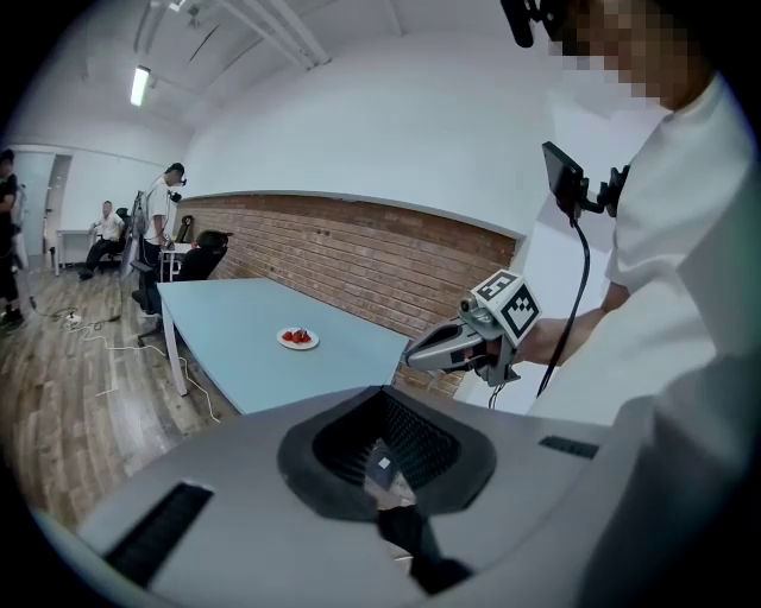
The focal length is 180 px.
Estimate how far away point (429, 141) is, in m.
0.688
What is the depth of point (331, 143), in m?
0.851
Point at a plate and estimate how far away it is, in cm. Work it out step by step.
Location: (315, 339)
Edges: (277, 339), (318, 339)
Apparent size = 318 − 277 = 41 px
Actual size ≈ 14.6 cm
Distance = focal length × actual size ÷ apparent size = 180 × 14.6 ÷ 41 = 64.1 cm
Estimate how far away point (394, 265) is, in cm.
96.1
